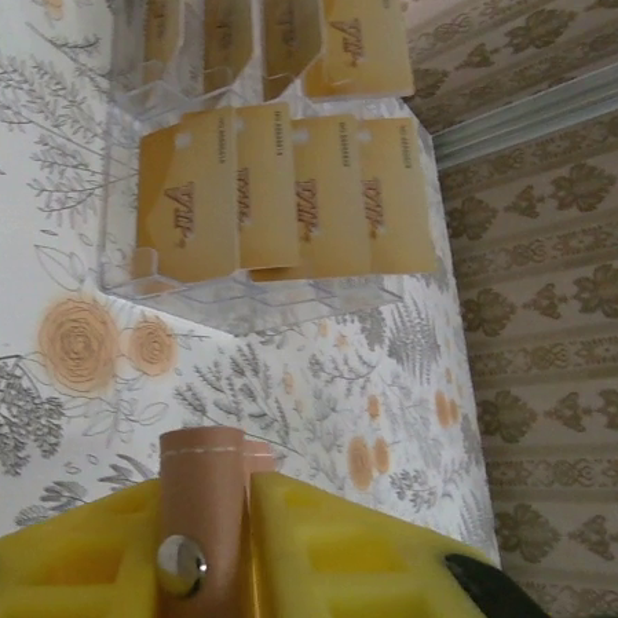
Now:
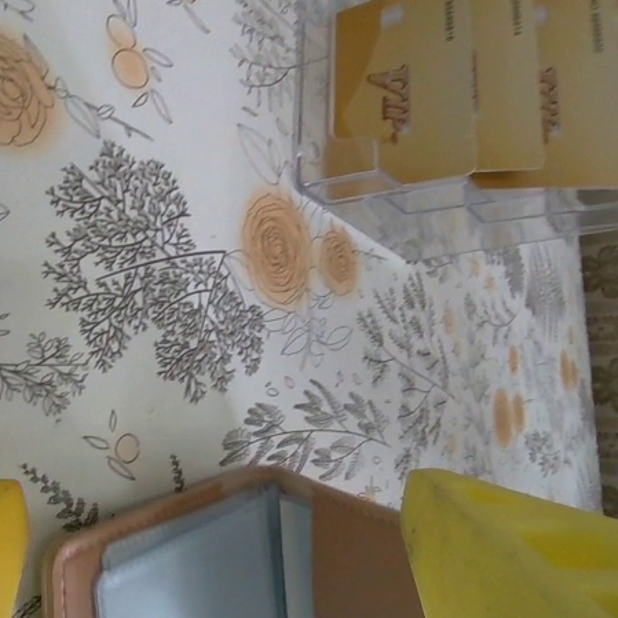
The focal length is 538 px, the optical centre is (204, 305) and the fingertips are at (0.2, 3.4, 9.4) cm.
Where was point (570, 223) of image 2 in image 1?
[338, 304]
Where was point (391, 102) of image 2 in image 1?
[181, 213]
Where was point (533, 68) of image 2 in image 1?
[290, 181]
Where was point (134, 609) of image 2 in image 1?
out of view
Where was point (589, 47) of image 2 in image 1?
[340, 162]
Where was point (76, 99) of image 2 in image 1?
out of view
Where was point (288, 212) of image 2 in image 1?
[92, 312]
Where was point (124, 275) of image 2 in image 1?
out of view
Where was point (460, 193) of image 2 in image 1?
[238, 287]
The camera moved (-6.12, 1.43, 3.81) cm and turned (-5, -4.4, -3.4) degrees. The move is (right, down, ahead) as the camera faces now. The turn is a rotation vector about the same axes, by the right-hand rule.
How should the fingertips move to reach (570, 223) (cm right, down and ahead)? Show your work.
Same point in image 1: (338, 304)
Lens distortion: small
Without the rotation = (338, 304) rotated by (5, 4.4, 3.4) degrees = (385, 266)
Disparity in x = 385 − 570 = -185 px
Pixels from centre = 385 − 204 = 181 px
Depth = (focal length × move right − pixels from centre × move ahead) ÷ disparity = (538 × (-6.12) − 181 × 3.81) ÷ (-185) = (-3292.56 − 689.61) ÷ (-185) = -3982.17 ÷ (-185) = 21.5 cm
Right of the camera ≈ 14.8 cm
Down from the camera ≈ -3.3 cm
From the fingertips = (right, down, depth) − fingertips = (14.8, -3.3, 21.5) − (0.2, 3.4, 9.4) = (14.6, -6.7, 12.1) cm
Between the fingers? no
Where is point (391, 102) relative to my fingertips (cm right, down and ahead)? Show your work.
Same point in image 1: (181, 213)
Lens distortion: small
Without the rotation = (181, 213) rotated by (5, 4.4, 3.4) degrees = (229, 164)
Disparity in x = 229 − 391 = -162 px
Pixels from centre = 229 − 204 = 25 px
Depth = (focal length × move right − pixels from centre × move ahead) ÷ disparity = (538 × (-6.12) − 25 × 3.81) ÷ (-162) = (-3292.56 − 95.25) ÷ (-162) = -3387.81 ÷ (-162) = 20.9 cm
Right of the camera = (x − centre x) × depth ÷ focal length = (391 − 204) × 20.9 ÷ 538 = 7.3 cm
Down from the camera = (y − centre y) × depth ÷ focal length = (102 − 305) × 20.9 ÷ 538 = -7.9 cm
From the fingertips = (right, down, depth) − fingertips = (7.3, -7.9, 20.9) − (0.2, 3.4, 9.4) = (7.1, -11.3, 11.5) cm
Between the fingers? no
